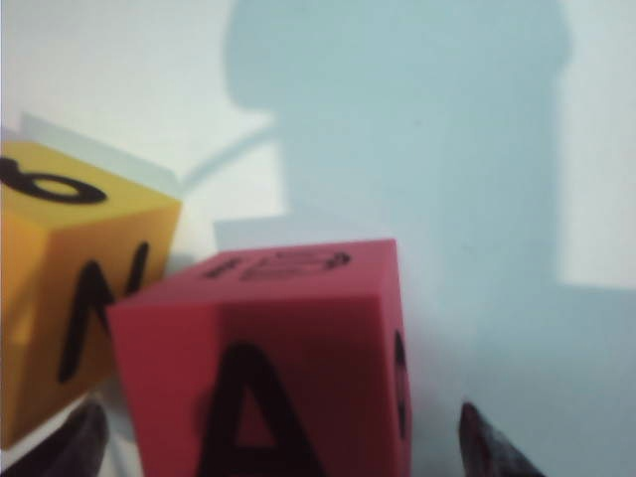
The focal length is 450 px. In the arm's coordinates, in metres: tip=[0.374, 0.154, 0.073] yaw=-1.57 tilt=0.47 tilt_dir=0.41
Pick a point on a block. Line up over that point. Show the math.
Block: pixel (261, 358)
Spot straight below the gripper: (281, 412)
Gap right in the image ≈ 0.001 m
Gap up in the image ≈ 0.018 m
Image right, in the arm's axes = (cos(yaw), sin(yaw)) = (cos(-1.57), sin(-1.57)) = (0.001, -1.000)
Image up, in the arm's axes = (-sin(yaw), cos(yaw)) = (1.000, 0.001)
Move = gap right × image right + gap up × image up = 0.001 × (0.001, -1.000) + 0.018 × (1.000, 0.001) = (0.018, -0.001) m
Target = tip + move = (0.374, 0.154) + (0.018, -0.001) = (0.392, 0.153) m
Distance to move = √(0.018² + (-0.001)²) = 0.018 m
Already lined up (within 0.02 m)? 0.018 < 0.02, so yes
